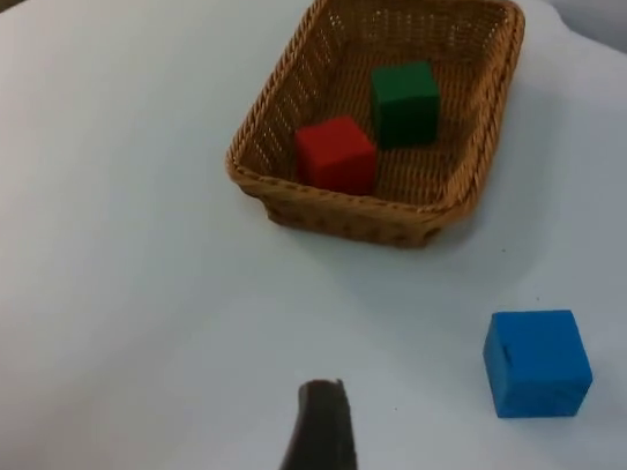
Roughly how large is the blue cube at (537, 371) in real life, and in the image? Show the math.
True size ≈ 6.6 cm
Edge pixels: (536, 312), (539, 416)
Apparent size = √((539 - 536)² + (416 - 312)²) = 104 px
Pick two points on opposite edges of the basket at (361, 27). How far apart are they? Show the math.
True size ≈ 19.7 cm
Edge pixels: (268, 82), (498, 137)
Apparent size = √((498 - 268)² + (137 - 82)²) = 236 px
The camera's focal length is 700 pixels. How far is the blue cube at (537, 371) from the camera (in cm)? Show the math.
Distance = focal length · true size / apparent size = 700 · 6.6 / 104 = 44.4 cm
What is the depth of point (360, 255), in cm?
55.8
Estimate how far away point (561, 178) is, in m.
0.589
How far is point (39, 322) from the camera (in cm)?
54.9
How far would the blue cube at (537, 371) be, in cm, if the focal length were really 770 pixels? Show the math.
Distance = focal length · true size / apparent size = 770 · 6.6 / 104 = 48.9 cm
